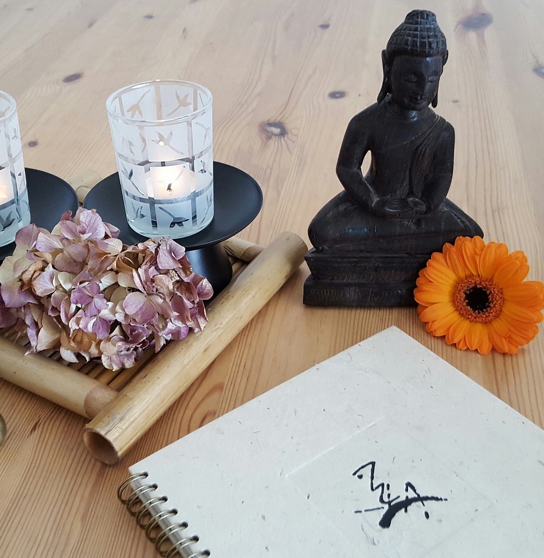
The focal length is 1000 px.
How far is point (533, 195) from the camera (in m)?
0.678
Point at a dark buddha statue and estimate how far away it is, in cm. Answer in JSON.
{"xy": [393, 184], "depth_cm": 55.6}
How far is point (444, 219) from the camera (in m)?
0.556
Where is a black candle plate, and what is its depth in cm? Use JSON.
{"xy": [205, 242], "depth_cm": 53.9}
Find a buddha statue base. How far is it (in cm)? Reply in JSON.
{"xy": [375, 254], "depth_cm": 56.7}
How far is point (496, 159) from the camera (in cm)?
72.6
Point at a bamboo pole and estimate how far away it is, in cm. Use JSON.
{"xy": [191, 352], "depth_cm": 52.2}
